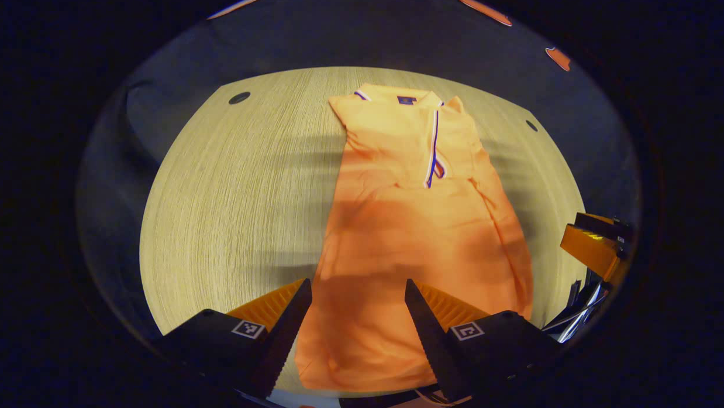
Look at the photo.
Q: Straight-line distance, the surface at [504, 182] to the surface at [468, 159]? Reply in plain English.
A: Best guess: 9.2 cm.
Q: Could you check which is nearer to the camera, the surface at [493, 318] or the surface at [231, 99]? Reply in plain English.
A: Should be the surface at [493, 318].
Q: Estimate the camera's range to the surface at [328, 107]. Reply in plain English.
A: I'd say 29.7 cm.
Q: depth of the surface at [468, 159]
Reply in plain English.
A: 24.7 cm from the camera.
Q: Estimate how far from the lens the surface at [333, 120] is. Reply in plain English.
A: I'd say 27.9 cm.
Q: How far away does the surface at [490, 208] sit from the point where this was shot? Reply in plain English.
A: It's 22.3 cm away.
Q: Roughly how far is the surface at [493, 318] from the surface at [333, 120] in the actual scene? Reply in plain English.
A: They're about 33.5 cm apart.
